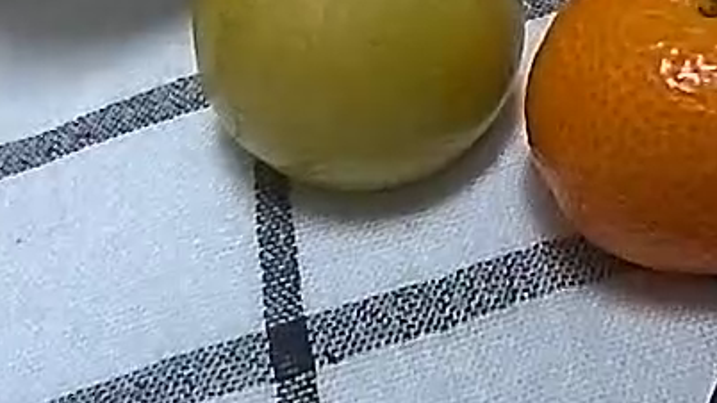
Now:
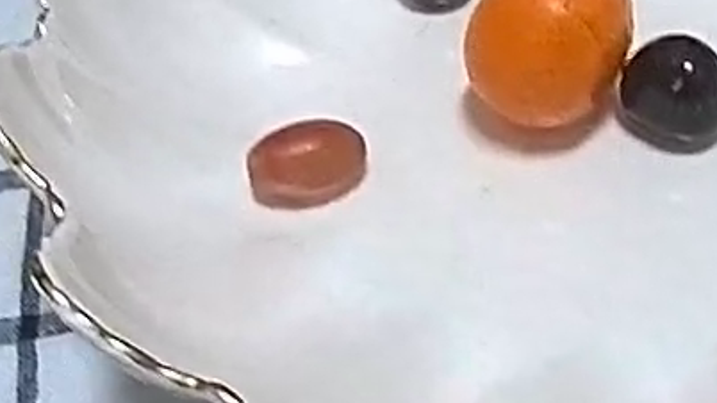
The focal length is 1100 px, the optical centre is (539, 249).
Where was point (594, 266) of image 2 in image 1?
out of view
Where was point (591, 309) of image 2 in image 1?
out of view
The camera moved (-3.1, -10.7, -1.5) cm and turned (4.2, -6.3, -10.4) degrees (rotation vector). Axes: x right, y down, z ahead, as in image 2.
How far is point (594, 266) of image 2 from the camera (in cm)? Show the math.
Same point in image 1: out of view, so can't triangulate
Depth by eye ~ 25.7 cm
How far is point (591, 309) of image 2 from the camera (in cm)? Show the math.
Same point in image 1: out of view, so can't triangulate
Depth by eye ~ 24.9 cm
